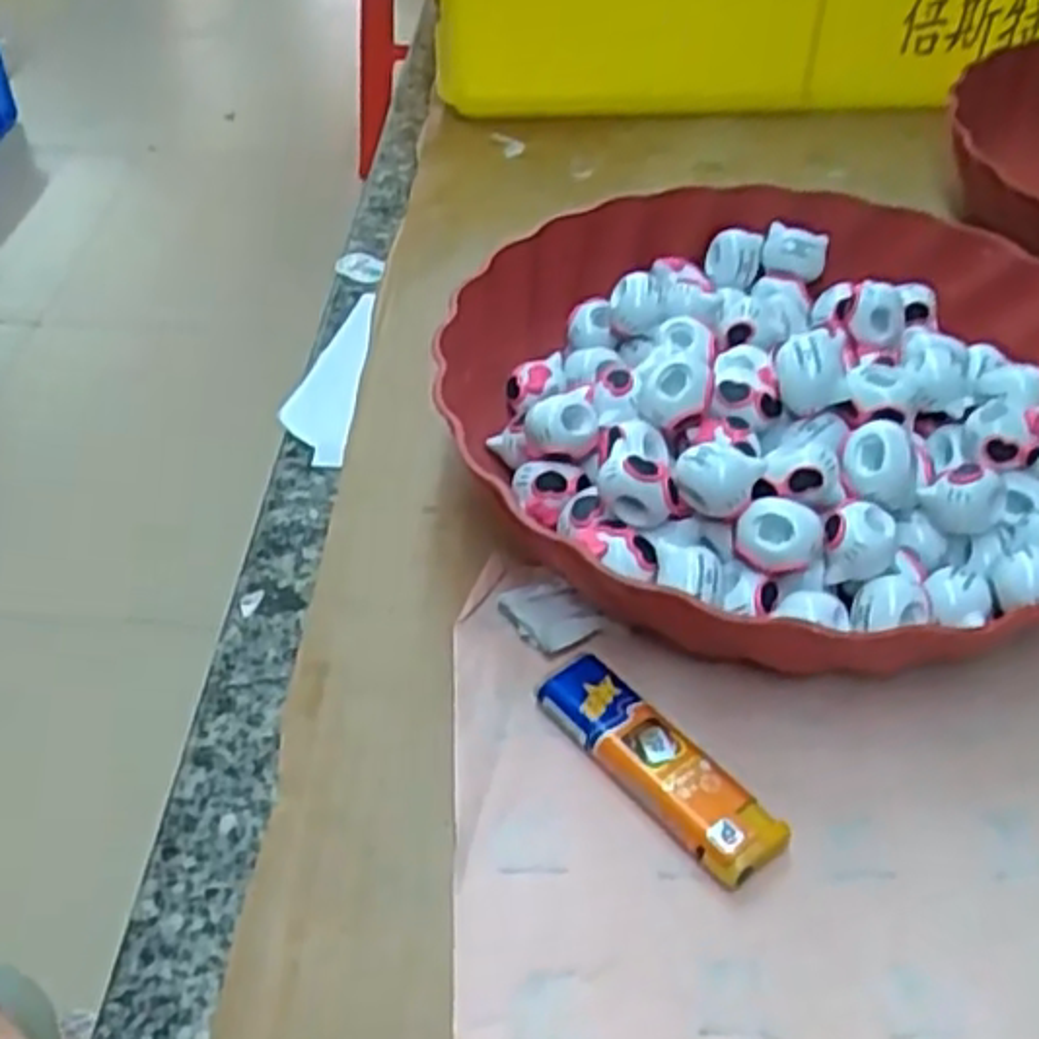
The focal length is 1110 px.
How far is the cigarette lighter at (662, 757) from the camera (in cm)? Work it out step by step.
Edge pixels: (562, 667), (764, 865)
Real size ≈ 7.8 cm
Size in the image = √((764 - 562)² + (865 - 667)²) = 283 px
Distance from the camera = focal length · real size / size in the image = 1110 · 7.8 / 283 = 30.6 cm
